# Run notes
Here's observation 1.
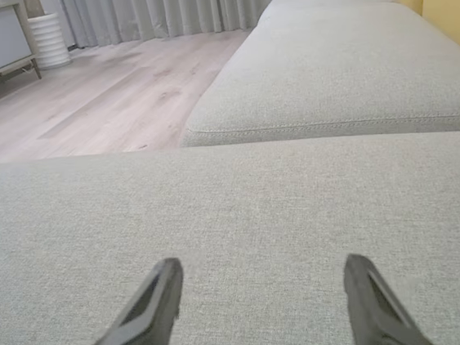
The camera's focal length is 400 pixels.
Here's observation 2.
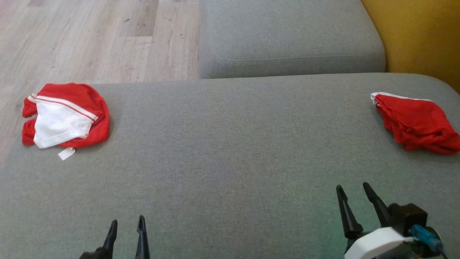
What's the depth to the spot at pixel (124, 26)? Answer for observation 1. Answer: approx. 3944 millimetres
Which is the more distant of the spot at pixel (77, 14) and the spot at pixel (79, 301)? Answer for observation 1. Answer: the spot at pixel (77, 14)
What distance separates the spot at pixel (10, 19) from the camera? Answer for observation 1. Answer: approx. 2838 millimetres
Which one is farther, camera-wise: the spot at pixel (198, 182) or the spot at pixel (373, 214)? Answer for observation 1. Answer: the spot at pixel (198, 182)
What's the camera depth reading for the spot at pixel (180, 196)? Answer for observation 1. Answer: approx. 371 millimetres
